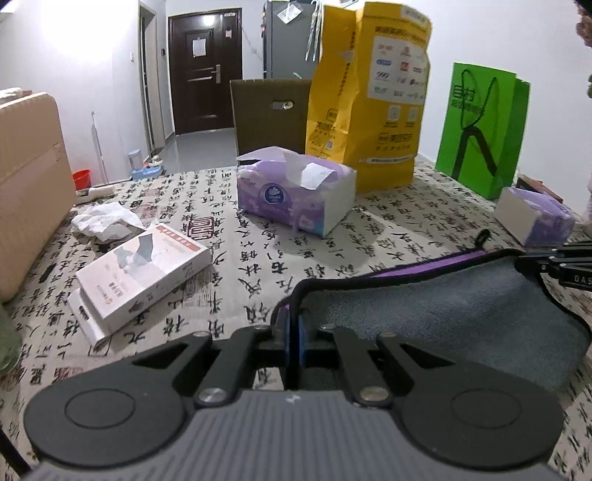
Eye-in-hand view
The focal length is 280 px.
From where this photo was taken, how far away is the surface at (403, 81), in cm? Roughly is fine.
Around 31 centimetres.

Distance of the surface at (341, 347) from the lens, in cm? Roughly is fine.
That's 8 centimetres.

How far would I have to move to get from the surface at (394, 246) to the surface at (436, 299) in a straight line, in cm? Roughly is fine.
It's about 11 centimetres.

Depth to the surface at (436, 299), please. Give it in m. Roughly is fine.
Estimated at 0.22 metres.

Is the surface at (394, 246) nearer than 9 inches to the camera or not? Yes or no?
No.

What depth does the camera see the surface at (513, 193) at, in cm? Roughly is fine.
Around 34 centimetres.

